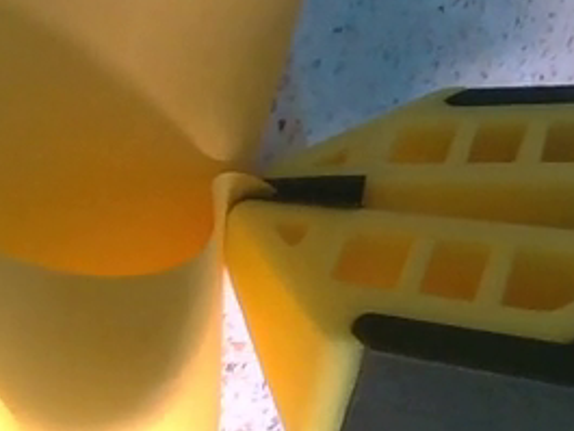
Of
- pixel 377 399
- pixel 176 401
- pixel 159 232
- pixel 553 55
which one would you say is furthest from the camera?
pixel 553 55

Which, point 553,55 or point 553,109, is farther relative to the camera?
point 553,55

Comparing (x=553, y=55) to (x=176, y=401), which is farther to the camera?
(x=553, y=55)

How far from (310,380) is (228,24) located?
52 millimetres

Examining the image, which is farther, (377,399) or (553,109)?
(553,109)

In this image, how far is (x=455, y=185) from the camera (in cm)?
12.5

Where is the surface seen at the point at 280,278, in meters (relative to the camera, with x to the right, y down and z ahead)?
(-0.001, 0.009, 0.118)

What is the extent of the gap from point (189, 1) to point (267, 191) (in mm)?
35

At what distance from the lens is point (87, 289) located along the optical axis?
12.2 centimetres

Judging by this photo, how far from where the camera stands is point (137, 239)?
0.414ft

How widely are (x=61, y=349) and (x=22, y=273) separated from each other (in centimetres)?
1.7

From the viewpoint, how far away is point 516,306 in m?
0.109

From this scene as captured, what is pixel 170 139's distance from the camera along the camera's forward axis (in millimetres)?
122

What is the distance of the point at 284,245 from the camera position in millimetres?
123

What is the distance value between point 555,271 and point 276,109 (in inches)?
2.12

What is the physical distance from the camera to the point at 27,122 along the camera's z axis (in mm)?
102

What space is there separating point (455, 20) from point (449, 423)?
9.6 cm

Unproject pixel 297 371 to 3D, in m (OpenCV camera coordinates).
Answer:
(0.001, 0.021, 0.118)

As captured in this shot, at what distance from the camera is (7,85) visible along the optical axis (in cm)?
9.8

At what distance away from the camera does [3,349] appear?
0.116 metres

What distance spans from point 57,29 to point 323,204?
0.169 feet

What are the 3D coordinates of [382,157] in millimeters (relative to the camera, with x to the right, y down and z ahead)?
(15, -9, 133)

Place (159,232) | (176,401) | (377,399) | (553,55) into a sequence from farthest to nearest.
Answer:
1. (553,55)
2. (176,401)
3. (159,232)
4. (377,399)
